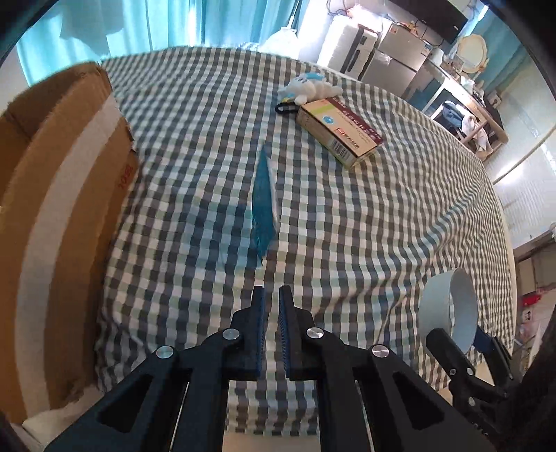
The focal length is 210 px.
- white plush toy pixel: (309, 88)
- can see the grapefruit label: false
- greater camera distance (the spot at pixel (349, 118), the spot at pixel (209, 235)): spot at pixel (349, 118)
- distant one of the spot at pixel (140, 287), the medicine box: medicine box
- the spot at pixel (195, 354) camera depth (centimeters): 7
